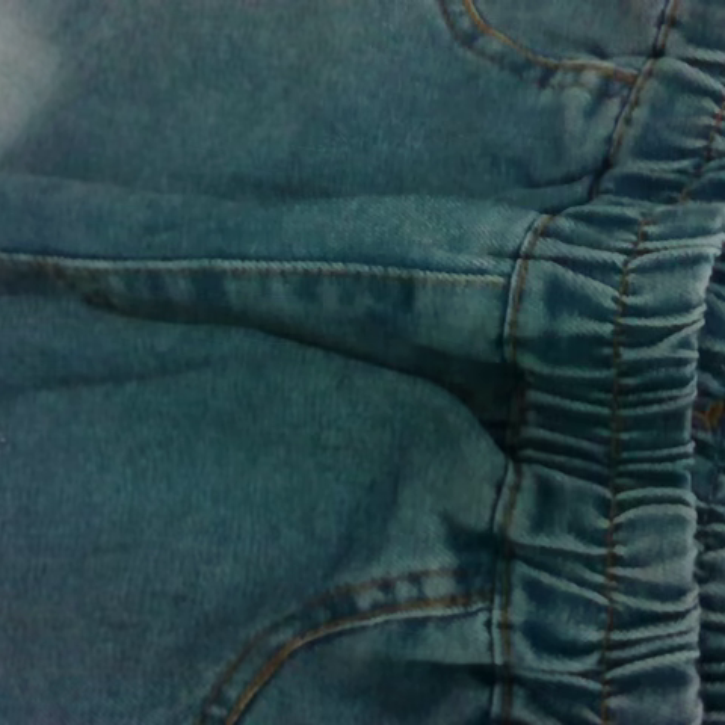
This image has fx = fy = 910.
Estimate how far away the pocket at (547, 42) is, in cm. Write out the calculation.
Real size ≈ 5.7 cm
Edge pixels: (459, 42), (653, 42)
Size in pixels = 653 - 459 = 194 px
Distance = focal length * real size / size in pixels = 910 * 5.7 / 194 = 26.7 cm
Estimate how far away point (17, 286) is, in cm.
27.2
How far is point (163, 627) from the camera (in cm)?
22.7
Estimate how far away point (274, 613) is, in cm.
21.9
